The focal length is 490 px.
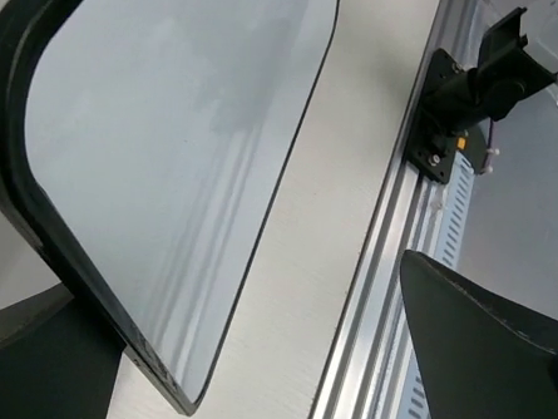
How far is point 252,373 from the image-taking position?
0.390 meters

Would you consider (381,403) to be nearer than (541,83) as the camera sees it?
Yes

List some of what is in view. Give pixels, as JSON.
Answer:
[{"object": "whiteboard", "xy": [182, 122]}]

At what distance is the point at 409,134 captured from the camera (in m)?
0.579

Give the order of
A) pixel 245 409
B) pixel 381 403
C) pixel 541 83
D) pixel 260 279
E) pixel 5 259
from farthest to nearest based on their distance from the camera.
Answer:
pixel 541 83, pixel 381 403, pixel 260 279, pixel 245 409, pixel 5 259

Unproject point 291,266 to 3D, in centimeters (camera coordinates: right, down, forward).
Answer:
(1.1, 5.1, 44.0)

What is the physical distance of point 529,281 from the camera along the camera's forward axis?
647 millimetres

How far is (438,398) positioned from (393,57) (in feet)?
1.839

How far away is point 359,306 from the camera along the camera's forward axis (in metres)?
0.470

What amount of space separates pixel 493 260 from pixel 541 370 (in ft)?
1.930

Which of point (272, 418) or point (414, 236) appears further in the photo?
point (414, 236)

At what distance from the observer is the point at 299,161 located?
1.570ft

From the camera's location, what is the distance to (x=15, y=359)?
80 mm

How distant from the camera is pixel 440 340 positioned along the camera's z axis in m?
0.117

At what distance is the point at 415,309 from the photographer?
0.138 m

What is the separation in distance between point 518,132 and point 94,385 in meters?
0.754

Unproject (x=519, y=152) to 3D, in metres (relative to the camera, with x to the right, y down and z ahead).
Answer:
(0.353, -0.084, 0.721)

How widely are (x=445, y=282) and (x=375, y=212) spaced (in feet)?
1.352
